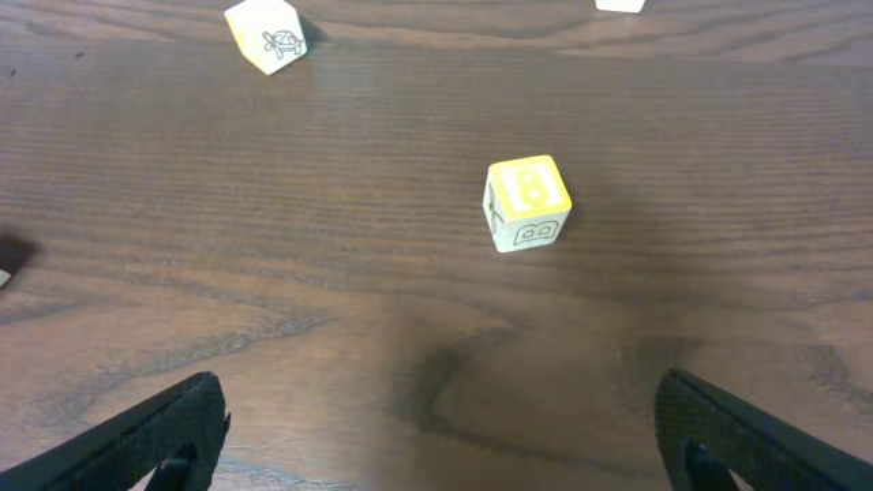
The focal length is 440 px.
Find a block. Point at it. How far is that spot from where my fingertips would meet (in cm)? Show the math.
Where the fingertips would meet: pixel (431, 406), depth ~ 9.5 cm
Block: pixel (525, 202), depth ~ 18.8 cm
Forward = object depth - fingertip depth = 18.8 - 9.5 = 9.3 cm
Right of the fingertips ~ 4.0 cm
Down from the fingertips ~ -5.2 cm
Straight-line distance = sqrt(forward**2 + right**2 + down**2) = sqrt(9.3**2 + 4.0**2 + (-5.2)**2) = 11.4 cm
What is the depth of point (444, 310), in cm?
19.6
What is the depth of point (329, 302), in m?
0.198
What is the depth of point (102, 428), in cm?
6.8
